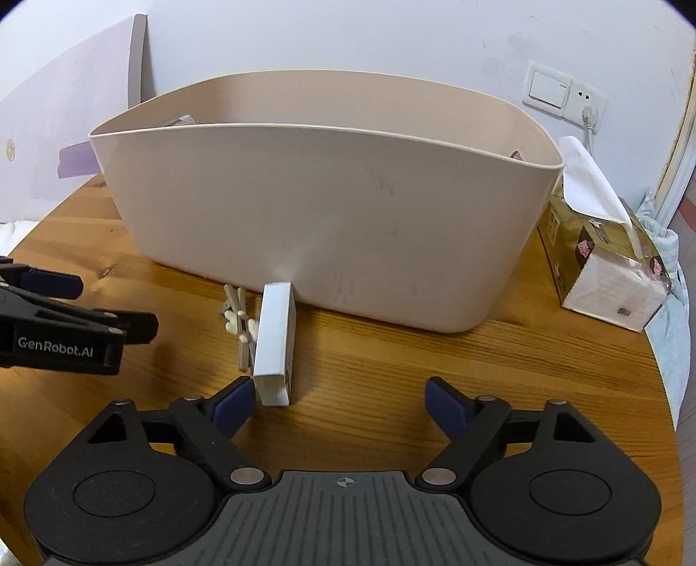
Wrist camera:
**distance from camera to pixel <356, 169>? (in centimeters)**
11.4 centimeters

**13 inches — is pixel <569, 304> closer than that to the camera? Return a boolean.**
true

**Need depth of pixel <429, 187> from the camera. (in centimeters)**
11.3 centimeters

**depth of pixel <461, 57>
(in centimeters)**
41.4 centimeters

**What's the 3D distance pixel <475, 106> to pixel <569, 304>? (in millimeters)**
186 millimeters

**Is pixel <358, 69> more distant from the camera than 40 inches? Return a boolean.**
false

